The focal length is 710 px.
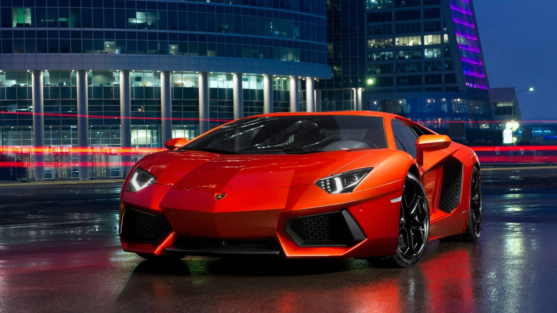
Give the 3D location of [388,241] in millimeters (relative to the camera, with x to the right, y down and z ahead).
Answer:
(889, 683, 5734)

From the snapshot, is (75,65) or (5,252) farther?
(75,65)

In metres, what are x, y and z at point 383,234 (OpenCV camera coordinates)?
(0.84, 0.62, 5.67)

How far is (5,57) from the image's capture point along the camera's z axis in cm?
5781

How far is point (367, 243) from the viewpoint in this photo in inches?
219

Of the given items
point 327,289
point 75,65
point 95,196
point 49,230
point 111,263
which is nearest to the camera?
point 327,289

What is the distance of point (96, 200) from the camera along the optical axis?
57.6 feet

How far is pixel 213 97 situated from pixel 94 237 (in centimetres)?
5557

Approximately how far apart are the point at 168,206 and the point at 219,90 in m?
59.1

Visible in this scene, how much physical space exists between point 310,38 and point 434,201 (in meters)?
63.4

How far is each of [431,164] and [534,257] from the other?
1293 mm

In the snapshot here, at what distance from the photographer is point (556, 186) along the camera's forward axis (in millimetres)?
20297

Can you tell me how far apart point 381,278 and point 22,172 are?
4146 cm

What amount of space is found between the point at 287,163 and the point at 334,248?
81cm

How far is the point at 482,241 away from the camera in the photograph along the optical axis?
26.1ft

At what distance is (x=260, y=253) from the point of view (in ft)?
17.5

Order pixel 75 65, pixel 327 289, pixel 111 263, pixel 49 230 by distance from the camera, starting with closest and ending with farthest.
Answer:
pixel 327 289
pixel 111 263
pixel 49 230
pixel 75 65

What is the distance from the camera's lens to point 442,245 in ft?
25.2

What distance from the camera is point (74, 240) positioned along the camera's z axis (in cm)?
845

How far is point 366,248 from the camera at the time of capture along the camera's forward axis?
5602 millimetres

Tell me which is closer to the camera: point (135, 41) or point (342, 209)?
point (342, 209)

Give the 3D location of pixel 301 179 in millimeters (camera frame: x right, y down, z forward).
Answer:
(183, 180, 5551)

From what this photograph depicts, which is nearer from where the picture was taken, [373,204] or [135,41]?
[373,204]
